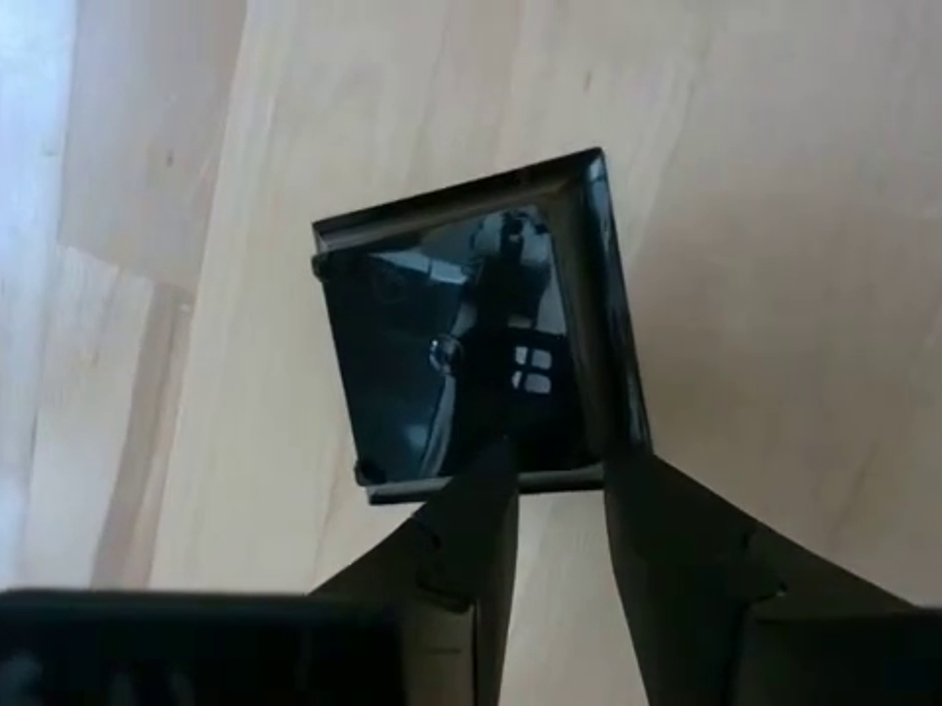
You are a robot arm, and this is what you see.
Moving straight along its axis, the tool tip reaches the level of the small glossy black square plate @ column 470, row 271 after 0.9 in.
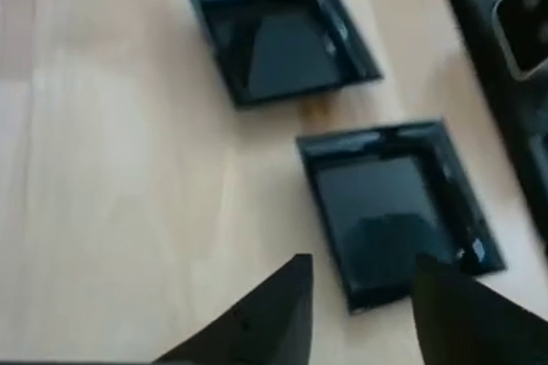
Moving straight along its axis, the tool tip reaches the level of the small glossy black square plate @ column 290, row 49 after 3.8 in.
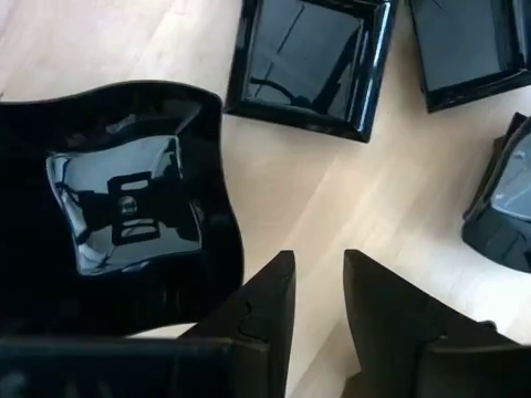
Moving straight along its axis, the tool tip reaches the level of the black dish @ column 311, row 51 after 2.6 in.
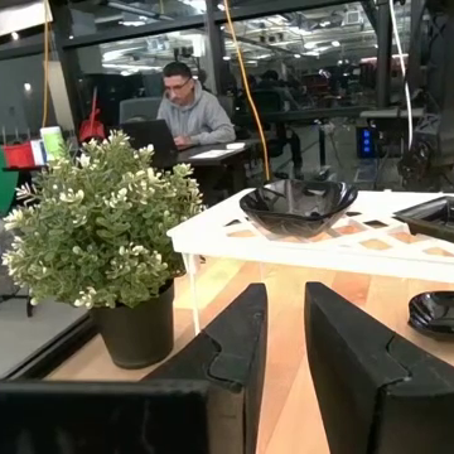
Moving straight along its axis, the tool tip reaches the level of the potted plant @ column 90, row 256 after 7.4 in.
